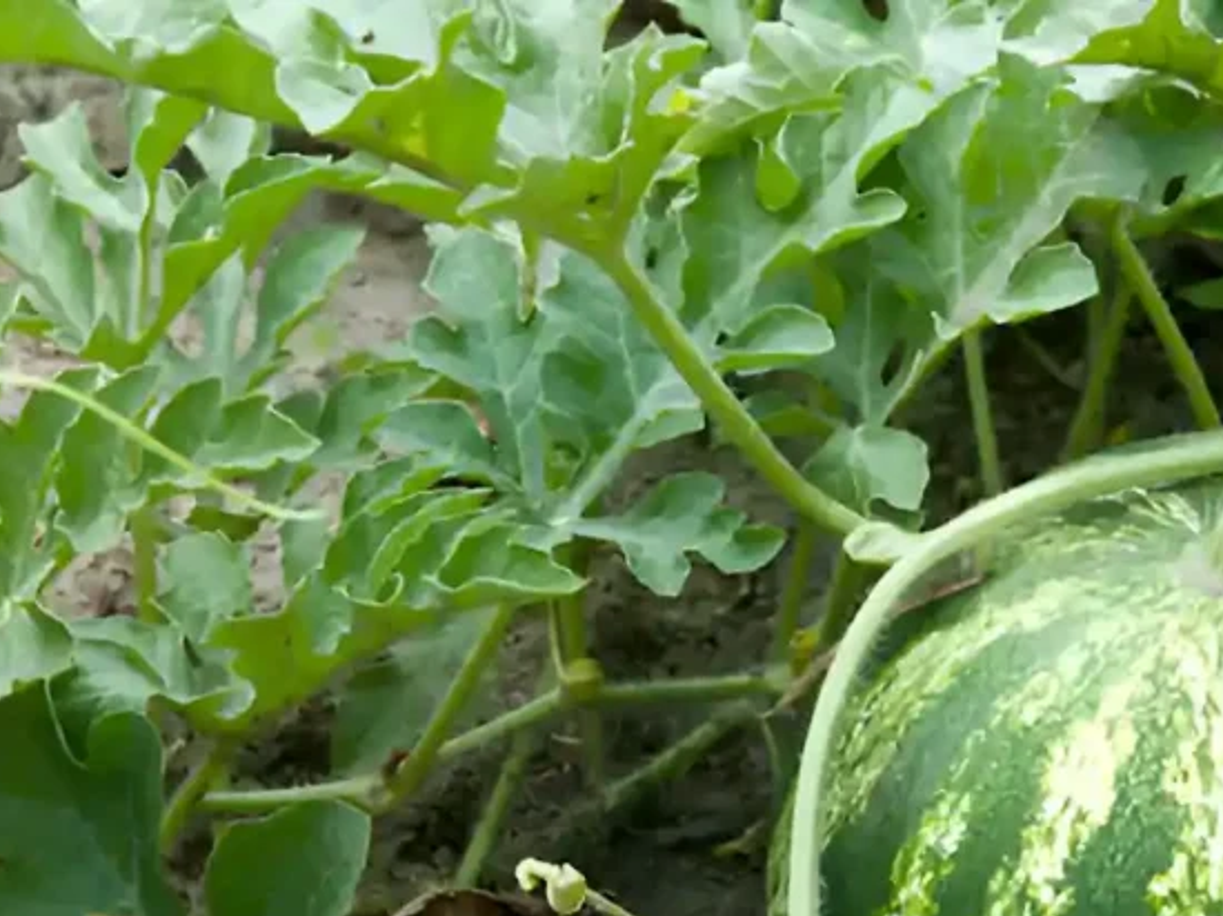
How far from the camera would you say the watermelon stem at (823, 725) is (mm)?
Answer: Roughly 856 mm
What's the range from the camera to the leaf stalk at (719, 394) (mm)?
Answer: Roughly 922 mm
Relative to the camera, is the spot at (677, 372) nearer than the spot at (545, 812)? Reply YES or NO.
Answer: YES
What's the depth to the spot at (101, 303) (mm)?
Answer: Roughly 972 mm
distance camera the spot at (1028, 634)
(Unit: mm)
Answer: Roughly 886 mm
